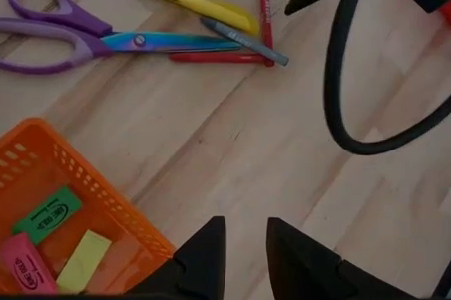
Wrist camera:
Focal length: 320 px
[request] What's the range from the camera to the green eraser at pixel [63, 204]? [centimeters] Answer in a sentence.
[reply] Relative to the camera, the green eraser at pixel [63, 204] sits at a depth of 23.4 cm.
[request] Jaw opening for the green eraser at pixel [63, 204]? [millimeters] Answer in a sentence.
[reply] Measured across, the green eraser at pixel [63, 204] comes to 19 mm.
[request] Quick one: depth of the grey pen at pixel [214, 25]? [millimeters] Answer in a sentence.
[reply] The grey pen at pixel [214, 25] has a depth from the camera of 284 mm.
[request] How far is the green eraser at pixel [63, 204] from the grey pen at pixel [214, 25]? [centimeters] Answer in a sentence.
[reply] The straight-line distance between the green eraser at pixel [63, 204] and the grey pen at pixel [214, 25] is 19.6 cm.
